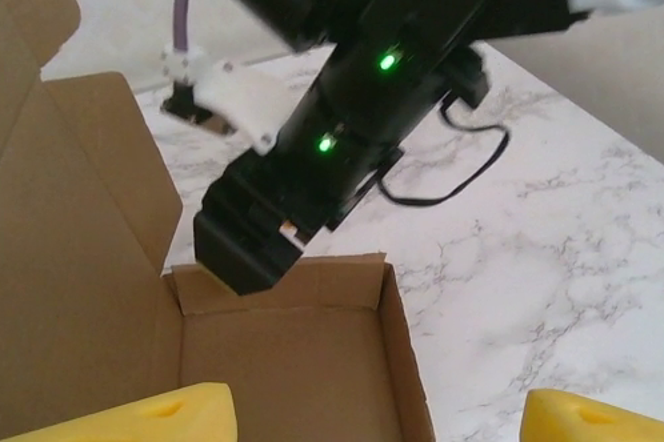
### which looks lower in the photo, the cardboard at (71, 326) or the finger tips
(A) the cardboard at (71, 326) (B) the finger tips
B

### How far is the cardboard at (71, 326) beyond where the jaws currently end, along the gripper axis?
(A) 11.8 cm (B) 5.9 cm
A

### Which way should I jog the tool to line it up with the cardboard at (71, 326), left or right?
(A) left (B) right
A

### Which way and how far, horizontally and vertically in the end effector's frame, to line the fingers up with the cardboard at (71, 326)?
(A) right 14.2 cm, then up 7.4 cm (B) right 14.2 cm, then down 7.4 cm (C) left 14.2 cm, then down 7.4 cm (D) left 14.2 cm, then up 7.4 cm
C

